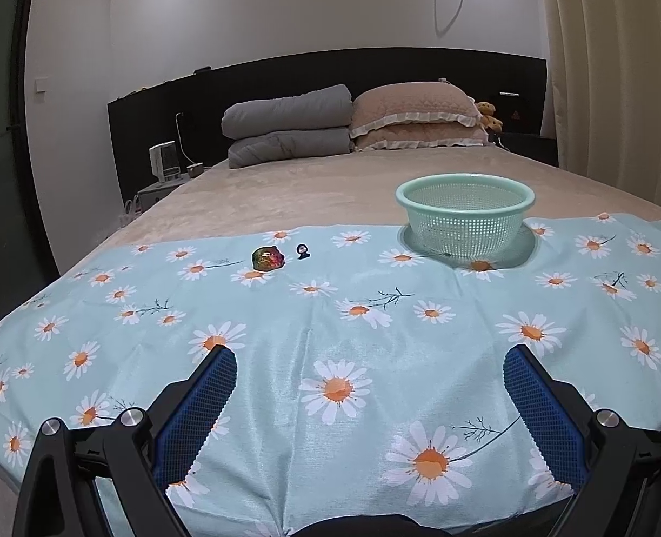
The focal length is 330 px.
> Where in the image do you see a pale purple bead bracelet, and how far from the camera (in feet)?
not in this picture
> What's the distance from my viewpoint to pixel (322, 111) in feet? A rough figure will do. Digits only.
5
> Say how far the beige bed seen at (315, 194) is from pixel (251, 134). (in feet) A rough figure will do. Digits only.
3
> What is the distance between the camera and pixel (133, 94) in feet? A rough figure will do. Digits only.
6
